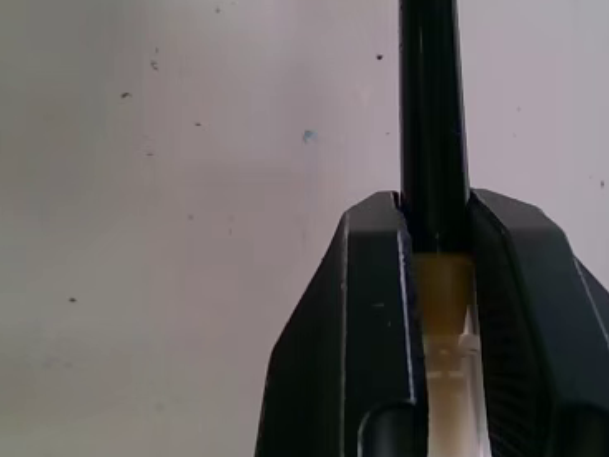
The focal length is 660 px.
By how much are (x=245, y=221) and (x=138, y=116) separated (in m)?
0.033

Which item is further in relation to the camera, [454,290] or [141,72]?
[141,72]

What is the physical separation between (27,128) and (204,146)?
0.125 ft

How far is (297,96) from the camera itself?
0.537 feet

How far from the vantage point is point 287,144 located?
6.33 inches

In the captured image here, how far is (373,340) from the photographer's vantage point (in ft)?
0.211

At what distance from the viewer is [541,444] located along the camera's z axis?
0.061m

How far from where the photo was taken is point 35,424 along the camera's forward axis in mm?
119

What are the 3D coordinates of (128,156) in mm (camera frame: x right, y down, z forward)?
(-35, -15, 133)

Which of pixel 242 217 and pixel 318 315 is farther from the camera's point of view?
pixel 242 217

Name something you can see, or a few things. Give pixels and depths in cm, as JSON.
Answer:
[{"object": "marker", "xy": [427, 20], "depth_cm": 9.8}]

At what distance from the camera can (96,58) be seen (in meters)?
0.130

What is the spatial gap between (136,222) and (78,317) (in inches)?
0.84

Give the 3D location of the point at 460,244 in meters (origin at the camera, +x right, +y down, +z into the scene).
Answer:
(0.022, 0.002, 0.092)

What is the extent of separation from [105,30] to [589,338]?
110 millimetres

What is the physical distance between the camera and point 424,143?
9.4cm

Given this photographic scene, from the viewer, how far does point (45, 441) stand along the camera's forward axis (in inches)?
4.72

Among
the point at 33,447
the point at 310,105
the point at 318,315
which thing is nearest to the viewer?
the point at 318,315
